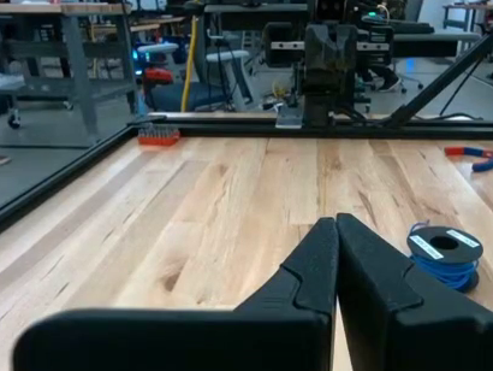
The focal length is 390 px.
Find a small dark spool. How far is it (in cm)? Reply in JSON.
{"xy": [459, 253], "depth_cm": 35.0}
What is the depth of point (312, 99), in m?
0.738
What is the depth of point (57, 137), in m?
2.548
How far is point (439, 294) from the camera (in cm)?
6.2
